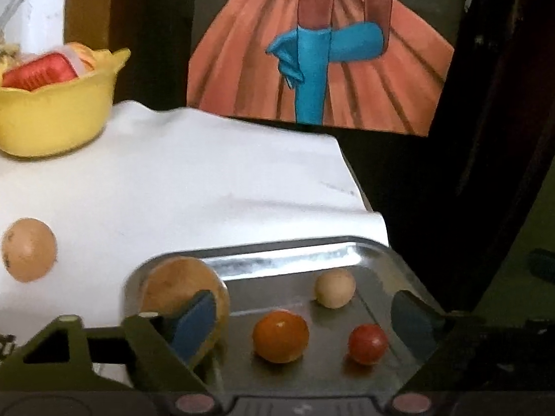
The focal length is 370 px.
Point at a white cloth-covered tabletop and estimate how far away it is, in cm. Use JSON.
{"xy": [200, 179], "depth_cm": 37.8}
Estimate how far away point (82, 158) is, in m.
0.369
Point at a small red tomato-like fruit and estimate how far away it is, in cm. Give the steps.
Position in the image: (368, 343)
Edge pixels: (348, 344), (388, 344)
Size in the image = 388 − 348 = 40 px
Real size ≈ 2.4 cm
Depth = focal length × real size / size in the image = 370 × 2.4 / 40 = 22.2 cm
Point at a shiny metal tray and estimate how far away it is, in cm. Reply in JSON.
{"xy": [350, 250], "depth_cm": 29.3}
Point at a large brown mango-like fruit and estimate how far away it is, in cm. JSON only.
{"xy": [180, 284], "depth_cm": 18.5}
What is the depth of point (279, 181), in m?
0.402
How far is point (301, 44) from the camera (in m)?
0.719
